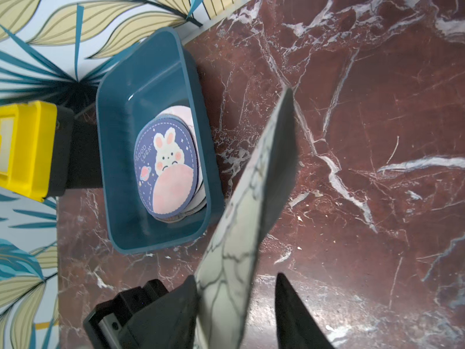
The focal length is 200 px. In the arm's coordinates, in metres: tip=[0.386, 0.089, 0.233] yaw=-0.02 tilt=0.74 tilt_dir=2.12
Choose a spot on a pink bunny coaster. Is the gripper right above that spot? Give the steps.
Pink bunny coaster: pixel (166, 167)
Spot straight below the gripper: (301, 228)
Offset right in the picture ≈ -0.233 m
Offset up in the picture ≈ 0.094 m
Picture right, in the arm's axes = (cos(yaw), sin(yaw)) = (cos(-0.02), sin(-0.02)) = (1.000, -0.020)
Picture up, in the arm's axes = (-sin(yaw), cos(yaw)) = (0.020, 1.000)
Move = offset right · picture right + offset up · picture up = -0.233 · (1.000, -0.020) + 0.094 · (0.020, 1.000) = (-0.231, 0.099) m
Target = tip + move = (0.386, 0.089) + (-0.231, 0.099) = (0.155, 0.188) m
Distance to move = √((-0.231)² + 0.099²) = 0.251 m
Lined up (within 0.02 m)? 0.251 ≥ 0.02, so no
